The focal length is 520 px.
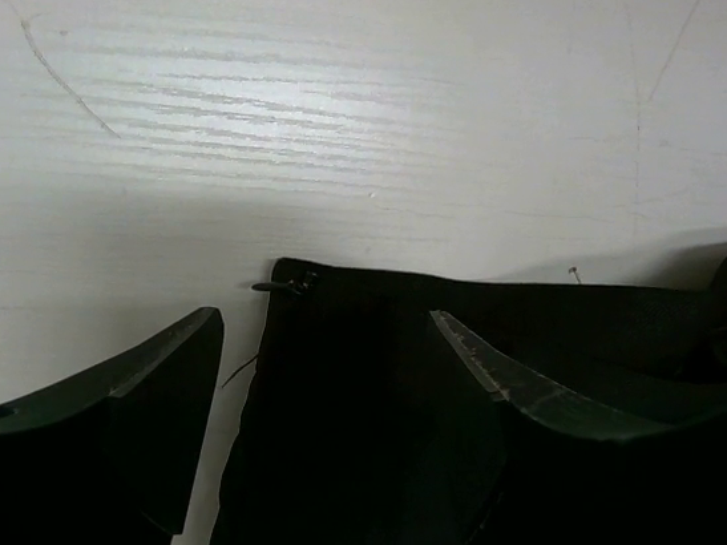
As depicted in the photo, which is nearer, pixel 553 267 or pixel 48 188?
pixel 48 188

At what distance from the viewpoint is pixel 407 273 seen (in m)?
0.182

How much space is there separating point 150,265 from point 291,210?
0.048 m

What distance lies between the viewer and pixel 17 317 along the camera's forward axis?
15.2 cm

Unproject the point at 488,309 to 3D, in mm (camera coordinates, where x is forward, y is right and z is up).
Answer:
(188, 44, -13)

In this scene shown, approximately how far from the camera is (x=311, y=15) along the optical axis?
0.161 metres

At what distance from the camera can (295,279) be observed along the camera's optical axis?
0.167 m

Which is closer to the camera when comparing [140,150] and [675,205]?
[140,150]

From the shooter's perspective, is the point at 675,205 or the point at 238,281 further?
the point at 675,205

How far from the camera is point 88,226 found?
0.503 feet

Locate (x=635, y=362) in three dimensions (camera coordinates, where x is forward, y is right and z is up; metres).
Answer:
(0.178, 0.091, -0.030)

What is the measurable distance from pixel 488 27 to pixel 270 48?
7.5 cm

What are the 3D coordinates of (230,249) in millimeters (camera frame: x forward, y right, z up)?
(166, -43, 8)

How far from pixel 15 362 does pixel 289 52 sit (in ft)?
0.418

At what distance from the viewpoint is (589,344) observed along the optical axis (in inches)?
7.07

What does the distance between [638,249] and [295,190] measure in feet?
0.448

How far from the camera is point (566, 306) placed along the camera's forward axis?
0.601 ft

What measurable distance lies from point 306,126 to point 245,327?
0.068 metres

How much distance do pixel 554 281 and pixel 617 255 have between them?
0.029 meters

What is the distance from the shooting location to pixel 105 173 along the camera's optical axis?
152 mm

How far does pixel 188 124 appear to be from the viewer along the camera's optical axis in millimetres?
156
